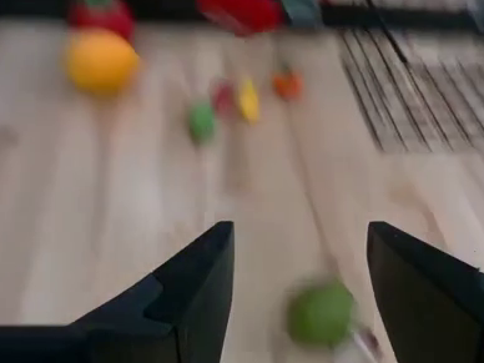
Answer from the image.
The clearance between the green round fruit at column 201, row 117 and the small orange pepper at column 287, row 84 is 9 cm.
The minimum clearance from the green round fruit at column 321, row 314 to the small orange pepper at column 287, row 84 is 24 cm.
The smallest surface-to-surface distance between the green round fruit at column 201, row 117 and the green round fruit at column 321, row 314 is 19 cm.
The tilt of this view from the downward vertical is 39 deg.
